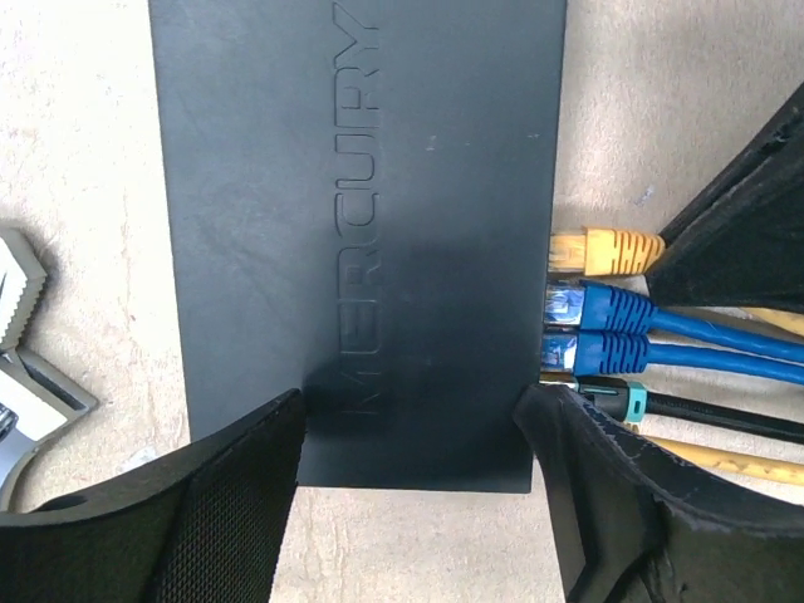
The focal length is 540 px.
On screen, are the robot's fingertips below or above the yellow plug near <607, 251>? below
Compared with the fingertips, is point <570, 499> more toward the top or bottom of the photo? bottom
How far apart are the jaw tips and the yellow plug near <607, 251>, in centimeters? 6.3 cm
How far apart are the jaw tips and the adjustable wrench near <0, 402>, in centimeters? 13.1 cm
